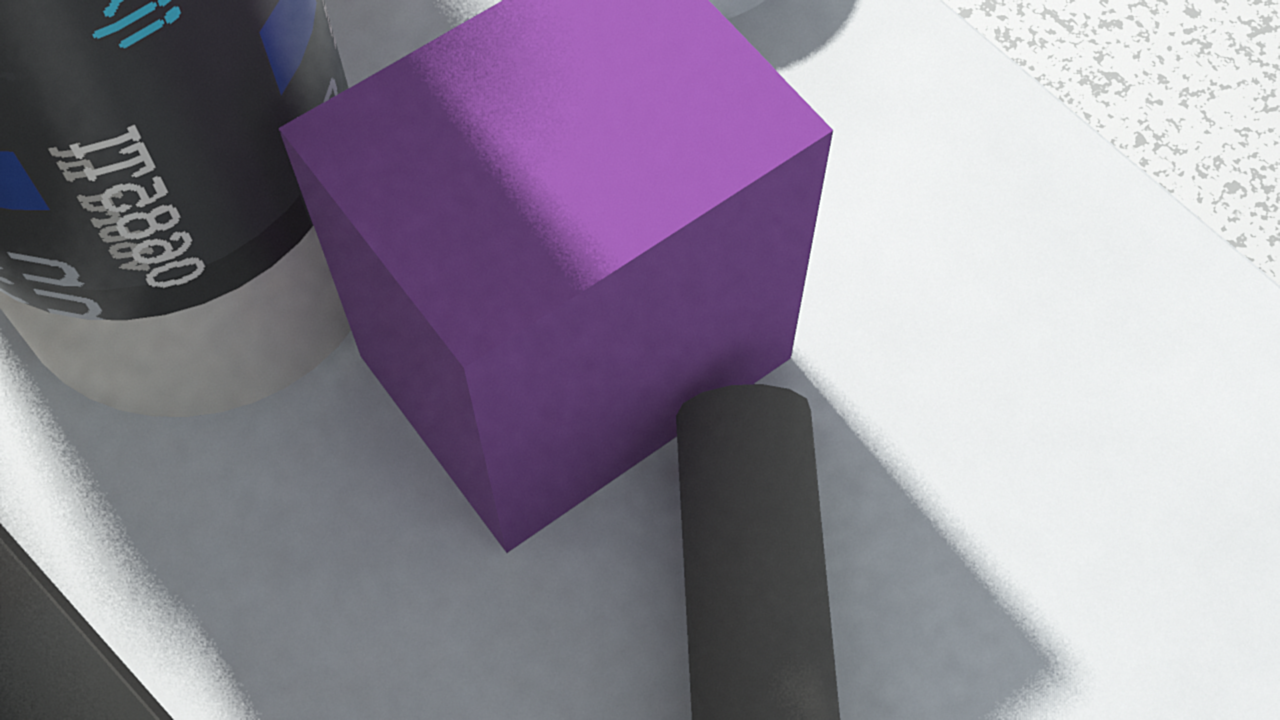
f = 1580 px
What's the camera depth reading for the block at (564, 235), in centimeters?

23.3 cm

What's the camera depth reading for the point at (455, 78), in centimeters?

24.6 cm

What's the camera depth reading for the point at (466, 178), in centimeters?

23.8 cm

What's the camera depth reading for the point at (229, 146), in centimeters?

24.3 cm

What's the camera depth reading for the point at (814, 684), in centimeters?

25.8 cm

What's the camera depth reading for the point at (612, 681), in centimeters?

28.2 cm

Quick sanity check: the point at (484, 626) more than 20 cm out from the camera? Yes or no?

yes

